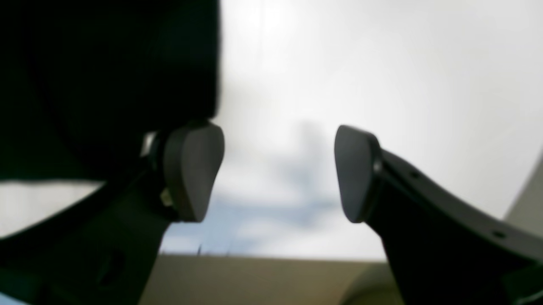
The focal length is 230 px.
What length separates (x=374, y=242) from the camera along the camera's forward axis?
0.740 ft

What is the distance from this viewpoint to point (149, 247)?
0.076 metres

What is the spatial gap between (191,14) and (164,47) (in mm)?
25

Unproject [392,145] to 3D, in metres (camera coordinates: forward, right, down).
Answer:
(0.184, 0.095, -0.006)

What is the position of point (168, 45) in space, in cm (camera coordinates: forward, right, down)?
(13.6, -6.1, -6.3)

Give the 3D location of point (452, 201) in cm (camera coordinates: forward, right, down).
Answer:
(6.1, 4.8, 1.3)

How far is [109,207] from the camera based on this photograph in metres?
0.061

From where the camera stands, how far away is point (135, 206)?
0.230 feet

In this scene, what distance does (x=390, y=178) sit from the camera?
0.237 feet

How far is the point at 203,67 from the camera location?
0.143 metres

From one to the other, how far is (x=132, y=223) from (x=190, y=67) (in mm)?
104

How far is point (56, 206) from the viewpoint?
165mm

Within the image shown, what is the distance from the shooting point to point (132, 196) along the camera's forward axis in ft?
0.226

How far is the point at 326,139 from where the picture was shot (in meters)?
0.174
